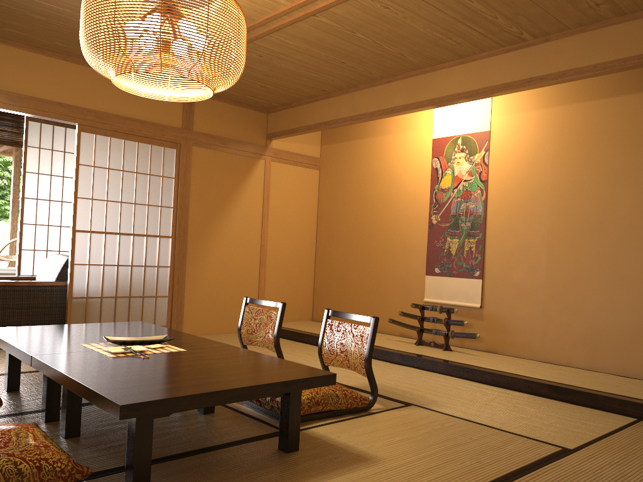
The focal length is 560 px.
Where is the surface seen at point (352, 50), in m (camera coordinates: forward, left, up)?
(4.35, -0.24, 1.57)

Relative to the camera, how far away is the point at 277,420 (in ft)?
9.70

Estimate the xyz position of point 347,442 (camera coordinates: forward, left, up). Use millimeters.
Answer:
(2645, -124, -906)

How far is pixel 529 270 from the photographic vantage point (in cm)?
479

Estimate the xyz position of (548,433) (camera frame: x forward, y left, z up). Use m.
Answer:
(2.96, -1.21, -0.96)

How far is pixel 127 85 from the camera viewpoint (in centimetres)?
290

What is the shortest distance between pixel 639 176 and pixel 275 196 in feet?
12.0

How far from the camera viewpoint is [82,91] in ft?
16.1

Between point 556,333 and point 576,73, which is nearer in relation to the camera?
point 576,73

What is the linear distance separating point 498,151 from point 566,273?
1268mm

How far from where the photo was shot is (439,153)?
5519mm

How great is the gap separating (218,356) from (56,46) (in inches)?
131

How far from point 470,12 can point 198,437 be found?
302 cm

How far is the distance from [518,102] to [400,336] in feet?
8.32

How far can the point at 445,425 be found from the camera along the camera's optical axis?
3.01 metres

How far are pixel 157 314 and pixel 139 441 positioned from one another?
7177mm

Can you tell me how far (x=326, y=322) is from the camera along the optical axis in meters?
3.58

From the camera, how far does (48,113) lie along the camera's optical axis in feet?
15.5

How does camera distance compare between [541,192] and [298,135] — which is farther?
[298,135]

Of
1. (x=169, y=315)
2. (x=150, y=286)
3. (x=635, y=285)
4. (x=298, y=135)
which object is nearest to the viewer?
(x=635, y=285)

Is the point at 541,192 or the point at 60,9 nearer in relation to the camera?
the point at 60,9

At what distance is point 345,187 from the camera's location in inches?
255

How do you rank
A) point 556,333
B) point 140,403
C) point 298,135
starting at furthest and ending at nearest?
point 298,135
point 556,333
point 140,403
